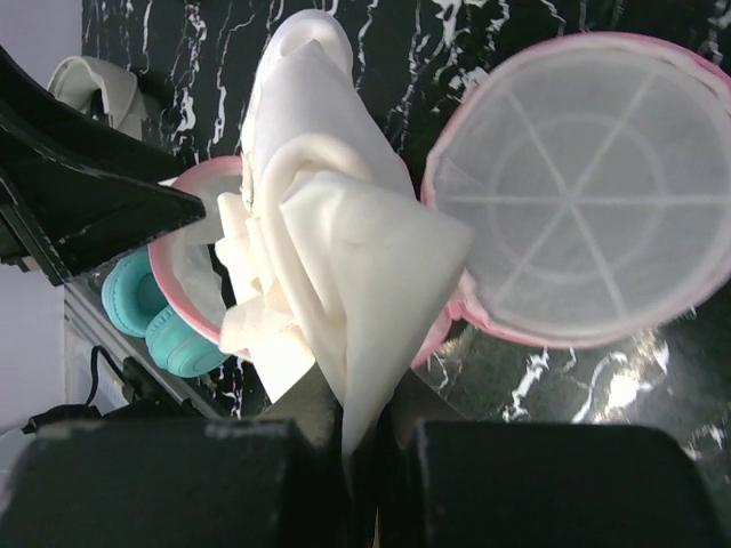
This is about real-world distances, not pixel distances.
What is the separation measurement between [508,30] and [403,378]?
0.235 meters

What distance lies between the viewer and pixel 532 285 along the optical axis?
0.256m

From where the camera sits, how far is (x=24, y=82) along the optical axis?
9.59 inches

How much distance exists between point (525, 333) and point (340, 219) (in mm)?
189

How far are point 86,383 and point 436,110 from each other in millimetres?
734

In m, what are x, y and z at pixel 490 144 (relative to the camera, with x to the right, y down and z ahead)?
(0.070, -0.078, 0.258)

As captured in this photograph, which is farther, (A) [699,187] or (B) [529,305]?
(B) [529,305]

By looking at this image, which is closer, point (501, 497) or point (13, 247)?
point (501, 497)

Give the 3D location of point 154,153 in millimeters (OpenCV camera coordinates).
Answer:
(-144, -84, 297)

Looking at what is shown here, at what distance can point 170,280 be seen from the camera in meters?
0.271

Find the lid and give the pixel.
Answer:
[583, 206]

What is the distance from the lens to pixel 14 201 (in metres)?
0.202

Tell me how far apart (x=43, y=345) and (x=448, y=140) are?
78.3 centimetres

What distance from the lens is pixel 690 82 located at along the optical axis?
0.675ft

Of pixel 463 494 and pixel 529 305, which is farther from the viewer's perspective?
pixel 529 305

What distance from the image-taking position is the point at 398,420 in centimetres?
7.5

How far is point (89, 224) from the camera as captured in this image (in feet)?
0.740

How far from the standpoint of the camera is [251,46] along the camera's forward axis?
374 mm

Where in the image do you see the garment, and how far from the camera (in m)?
(332, 228), 0.093 m
